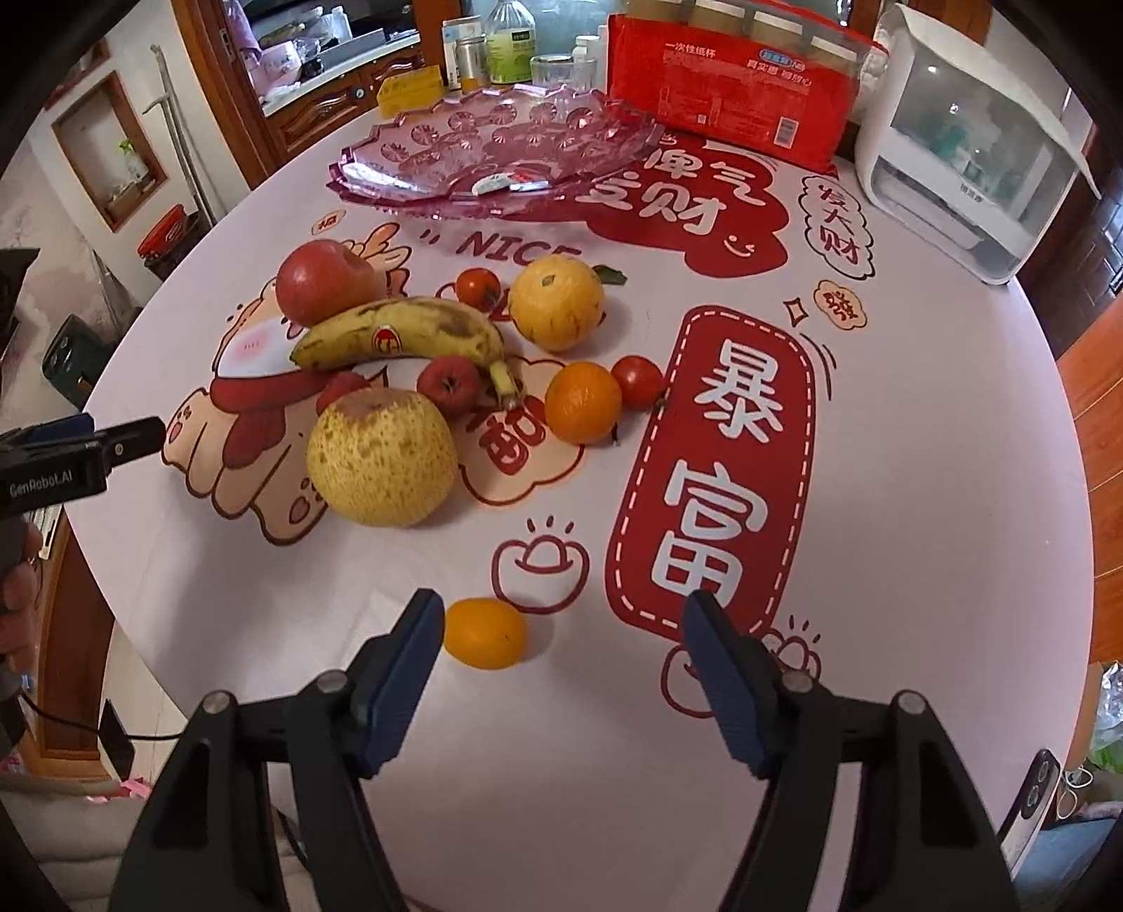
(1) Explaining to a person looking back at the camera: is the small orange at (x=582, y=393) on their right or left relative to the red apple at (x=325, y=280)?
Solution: Left
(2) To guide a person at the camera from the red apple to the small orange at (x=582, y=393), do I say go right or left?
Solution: Right
